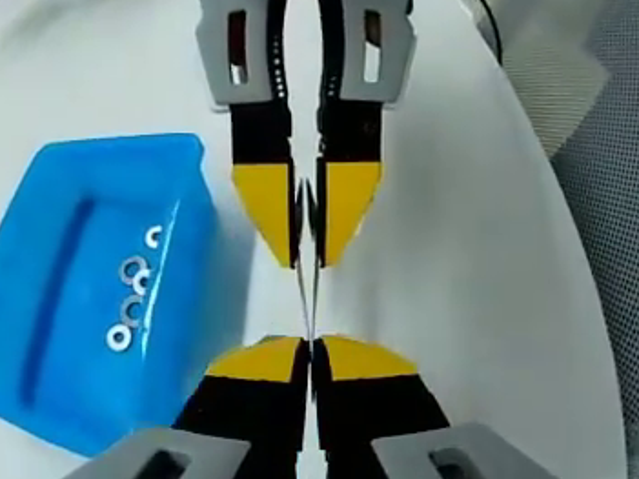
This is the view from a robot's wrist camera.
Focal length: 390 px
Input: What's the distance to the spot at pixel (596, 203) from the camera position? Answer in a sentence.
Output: In this image, the depth of the spot at pixel (596, 203) is roughly 22.9 cm.
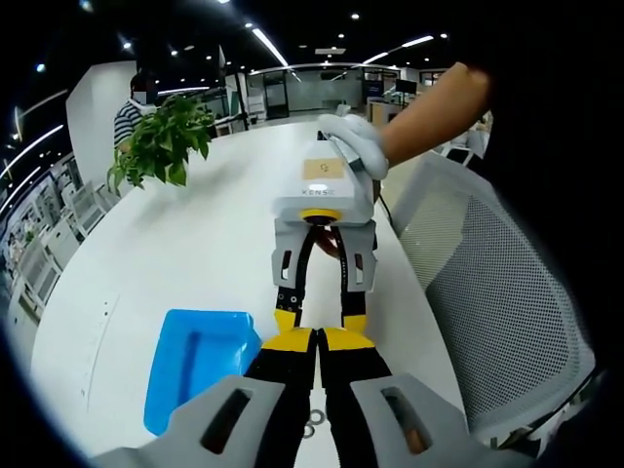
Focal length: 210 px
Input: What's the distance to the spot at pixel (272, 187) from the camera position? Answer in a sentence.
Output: In this image, the depth of the spot at pixel (272, 187) is roughly 56.2 cm.
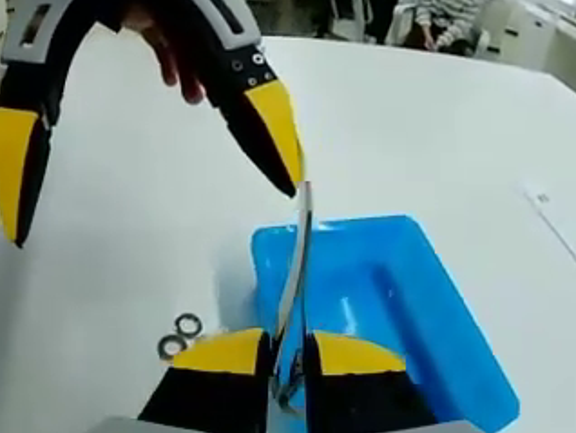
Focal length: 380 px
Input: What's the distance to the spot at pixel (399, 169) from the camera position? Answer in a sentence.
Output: In this image, the depth of the spot at pixel (399, 169) is roughly 41.2 cm.
